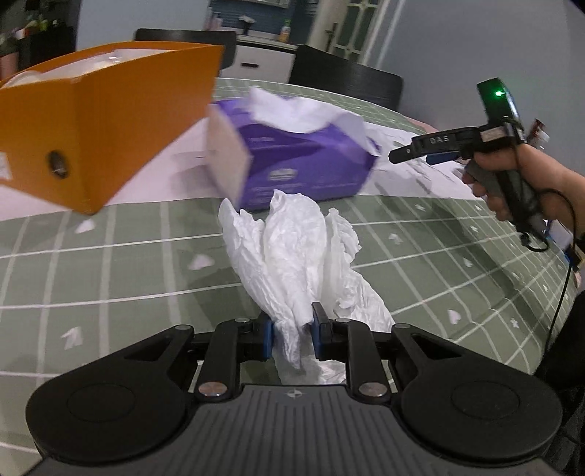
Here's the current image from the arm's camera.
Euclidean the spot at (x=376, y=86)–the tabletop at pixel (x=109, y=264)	36.3 in
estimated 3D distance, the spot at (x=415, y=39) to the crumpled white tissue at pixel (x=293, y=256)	51.0 in
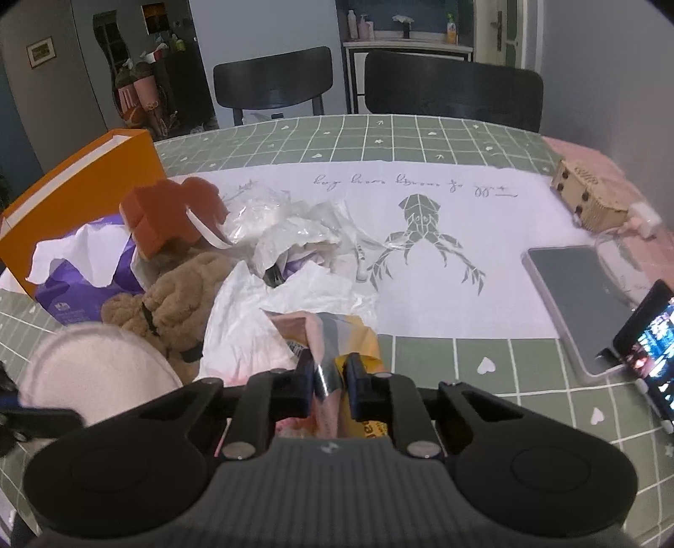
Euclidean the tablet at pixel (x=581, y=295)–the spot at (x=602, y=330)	1.6 in
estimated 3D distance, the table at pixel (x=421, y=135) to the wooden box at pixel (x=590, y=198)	12.0 in
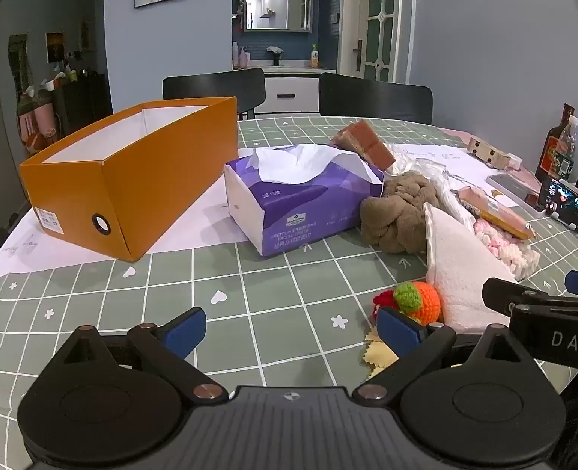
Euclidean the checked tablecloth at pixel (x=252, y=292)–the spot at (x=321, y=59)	96.2 in
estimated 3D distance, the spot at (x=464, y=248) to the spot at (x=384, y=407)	8.3 in
